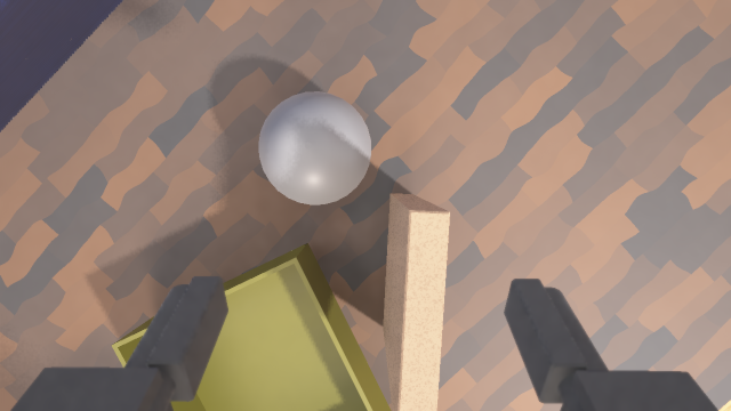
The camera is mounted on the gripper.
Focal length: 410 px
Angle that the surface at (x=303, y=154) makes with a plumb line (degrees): 81
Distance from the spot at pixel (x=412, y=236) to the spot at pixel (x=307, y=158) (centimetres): 8.8
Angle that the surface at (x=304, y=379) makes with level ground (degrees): 0
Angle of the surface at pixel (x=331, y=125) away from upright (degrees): 60
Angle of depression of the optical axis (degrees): 85
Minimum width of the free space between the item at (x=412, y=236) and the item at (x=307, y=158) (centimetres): 2.2
